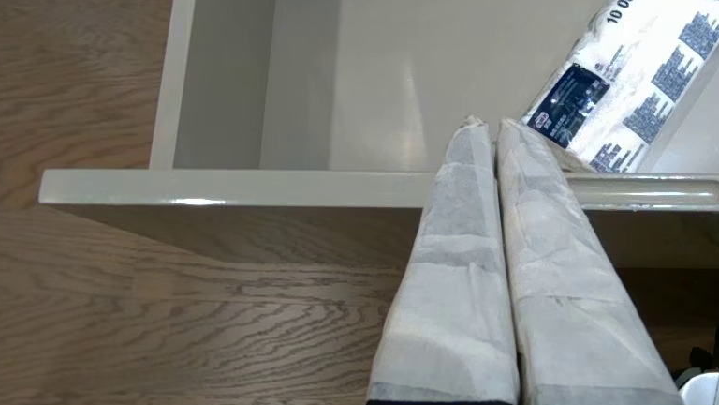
(1) Between pixel [433, 151] and pixel [161, 380], which is further from where the shot was taken? Reply in plain English.
Solution: Between pixel [161, 380] and pixel [433, 151], the greater distance from the camera belongs to pixel [161, 380].
(2) Pick the nearer of pixel [576, 38] and pixel [168, 232]. Reply in plain English.
Solution: The nearer to the camera, of pixel [576, 38] and pixel [168, 232], is pixel [168, 232].
(3) When you look at this picture and think about how far things are from the camera, which would you say is nearer, pixel [427, 127] or pixel [293, 184]? Reply in plain English.
Solution: Of the two, pixel [427, 127] and pixel [293, 184], the one nearest the camera is pixel [293, 184].
(4) Let me know the depth of pixel [271, 111]. Reply in plain English.
Solution: The scene depth at pixel [271, 111] is 53.7cm.
(5) Find the real distance, not the image one, between pixel [161, 380] and pixel [433, 151]. Reply in plain English.
Solution: Pixel [433, 151] lies at a distance from pixel [161, 380] of about 58.1cm.
(6) In the actual world, pixel [293, 184] is how far from pixel [271, 111]? Reply in plain English.
Solution: Pixel [293, 184] and pixel [271, 111] are 25.1cm apart.
